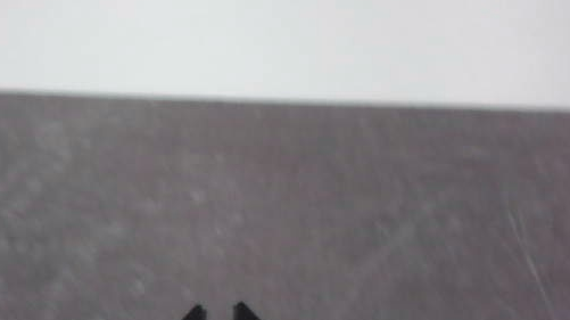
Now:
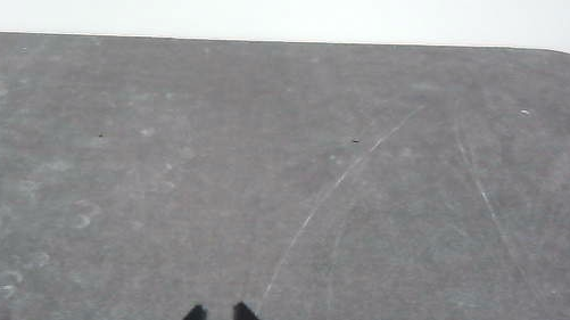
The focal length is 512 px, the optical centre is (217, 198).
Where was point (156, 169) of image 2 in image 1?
[204, 233]
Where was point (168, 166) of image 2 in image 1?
[217, 231]
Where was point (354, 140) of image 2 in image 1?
[400, 207]
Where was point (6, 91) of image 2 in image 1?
[69, 154]
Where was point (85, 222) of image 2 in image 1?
[137, 286]
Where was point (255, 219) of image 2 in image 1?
[299, 288]
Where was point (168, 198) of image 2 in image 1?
[216, 264]
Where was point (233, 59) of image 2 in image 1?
[281, 122]
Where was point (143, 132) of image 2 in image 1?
[195, 196]
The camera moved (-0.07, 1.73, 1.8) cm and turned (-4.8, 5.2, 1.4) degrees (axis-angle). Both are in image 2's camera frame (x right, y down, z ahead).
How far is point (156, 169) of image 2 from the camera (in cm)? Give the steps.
In image 1: (204, 233)
Lens distortion: small
Corrected for the turn = (204, 233) rotated by (4.8, -5.2, -1.4) degrees = (158, 191)
Disparity in y = 191 - 169 = 22 px
Pixels from centre = 191 - 198 = -7 px
Depth = (focal length * move down - pixels from centre * move ahead) / disparity = (512 * 1.73 - (-7) * 1.8) / 22 = (885.76 - (-12.6)) / 22 = 898.36 / 22 = 40.8 cm
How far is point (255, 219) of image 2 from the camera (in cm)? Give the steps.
In image 1: (299, 288)
Lens distortion: small
Corrected for the turn = (299, 288) rotated by (4.8, -5.2, -1.4) degrees = (253, 242)
Disparity in y = 242 - 219 = 23 px
Pixels from centre = 242 - 198 = 44 px
Depth = (focal length * move down - pixels from centre * move ahead) / disparity = (512 * 1.73 - 44 * 1.8) / 23 = (885.76 - 79.2) / 23 = 806.56 / 23 = 35.1 cm
